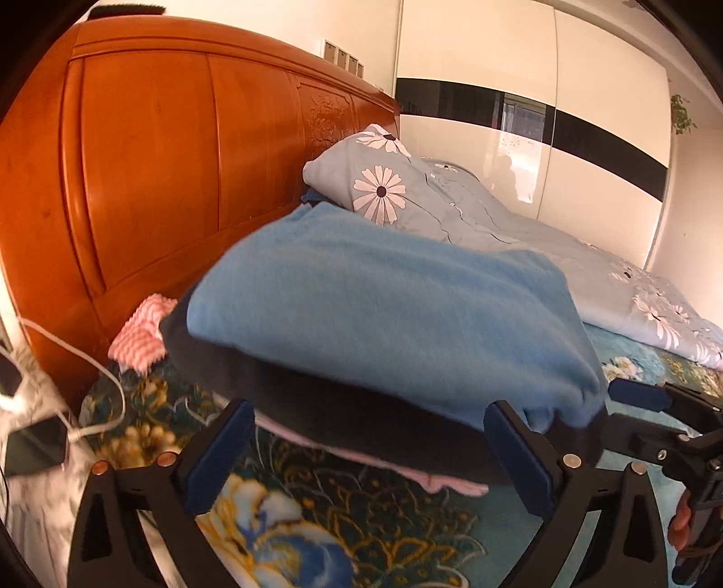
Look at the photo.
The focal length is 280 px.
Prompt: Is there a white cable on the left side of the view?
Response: Yes, there is.

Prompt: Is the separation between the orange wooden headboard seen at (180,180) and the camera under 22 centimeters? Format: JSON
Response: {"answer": false}

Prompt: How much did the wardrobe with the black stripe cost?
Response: I can't tell the wardrobe's price from a photo.

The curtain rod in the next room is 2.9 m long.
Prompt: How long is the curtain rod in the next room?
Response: The curtain rod in the next room is 2.9 m long.

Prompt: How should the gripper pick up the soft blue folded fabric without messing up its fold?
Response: Support it from underneath, keeping it level.

